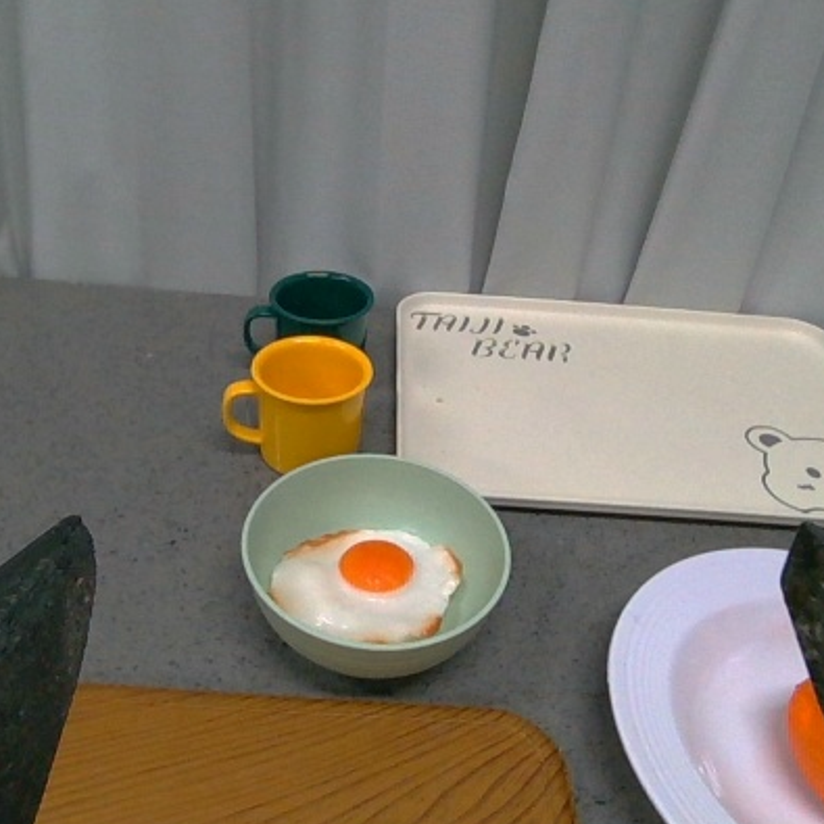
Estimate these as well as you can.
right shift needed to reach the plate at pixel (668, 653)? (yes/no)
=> yes
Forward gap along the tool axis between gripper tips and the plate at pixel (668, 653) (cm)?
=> 20.9 cm
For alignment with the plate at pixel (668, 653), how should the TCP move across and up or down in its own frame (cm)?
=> right by 14.5 cm, down by 24.5 cm
